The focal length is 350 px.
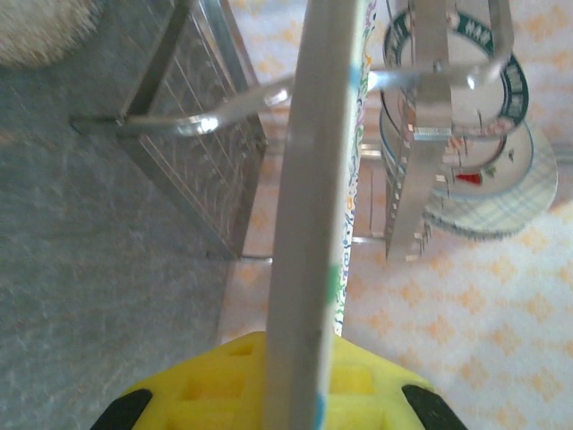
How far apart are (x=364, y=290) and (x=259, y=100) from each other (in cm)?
58.2

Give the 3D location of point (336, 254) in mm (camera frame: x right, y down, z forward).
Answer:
(9, 7, 59)

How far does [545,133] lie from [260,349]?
89.3cm

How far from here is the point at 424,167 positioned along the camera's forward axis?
1.108 ft

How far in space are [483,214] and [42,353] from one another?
0.535 m

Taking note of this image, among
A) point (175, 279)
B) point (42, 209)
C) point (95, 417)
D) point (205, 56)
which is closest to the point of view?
point (42, 209)

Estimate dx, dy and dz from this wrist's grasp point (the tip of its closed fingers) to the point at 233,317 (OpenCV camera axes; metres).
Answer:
(-0.117, 0.206, 0.738)

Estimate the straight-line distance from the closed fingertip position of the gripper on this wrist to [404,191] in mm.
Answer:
323

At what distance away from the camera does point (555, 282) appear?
28.20 inches

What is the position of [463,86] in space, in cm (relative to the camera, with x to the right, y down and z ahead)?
(15.4, -11.0, 29.7)

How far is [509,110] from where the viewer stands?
0.391m

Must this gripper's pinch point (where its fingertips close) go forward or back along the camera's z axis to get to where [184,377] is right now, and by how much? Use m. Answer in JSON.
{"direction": "back", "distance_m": 0.027}

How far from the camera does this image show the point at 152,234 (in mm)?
505

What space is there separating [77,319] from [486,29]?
574 mm

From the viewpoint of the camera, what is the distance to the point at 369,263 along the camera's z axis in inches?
31.87

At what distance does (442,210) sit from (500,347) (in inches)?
16.98

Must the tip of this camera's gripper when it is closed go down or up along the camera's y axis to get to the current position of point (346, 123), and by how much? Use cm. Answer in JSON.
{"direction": "up", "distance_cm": 5.1}

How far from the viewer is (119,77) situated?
41.4cm

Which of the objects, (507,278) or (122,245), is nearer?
(122,245)

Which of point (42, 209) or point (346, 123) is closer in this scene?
point (346, 123)

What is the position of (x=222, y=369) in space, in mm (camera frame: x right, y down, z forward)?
(-12, 31, 72)

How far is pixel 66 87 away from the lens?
345mm

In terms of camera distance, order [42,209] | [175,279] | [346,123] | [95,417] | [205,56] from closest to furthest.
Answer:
[346,123] < [42,209] < [95,417] < [205,56] < [175,279]

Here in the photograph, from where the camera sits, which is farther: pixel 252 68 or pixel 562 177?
pixel 562 177

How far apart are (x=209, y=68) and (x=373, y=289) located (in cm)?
56.4

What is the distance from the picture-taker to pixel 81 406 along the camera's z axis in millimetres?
395

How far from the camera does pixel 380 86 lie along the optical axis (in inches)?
12.22
